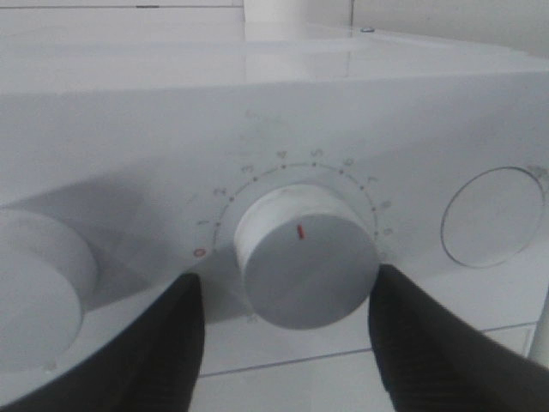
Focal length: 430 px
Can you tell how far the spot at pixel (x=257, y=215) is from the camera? 4.3 in
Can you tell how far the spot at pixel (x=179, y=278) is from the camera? 4.4 in
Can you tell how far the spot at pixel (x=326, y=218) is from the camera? 4.1 in
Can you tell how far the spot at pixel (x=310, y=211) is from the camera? 4.1 in
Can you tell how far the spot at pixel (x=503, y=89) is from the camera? 4.6 in
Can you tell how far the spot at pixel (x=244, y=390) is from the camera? 5.3 in
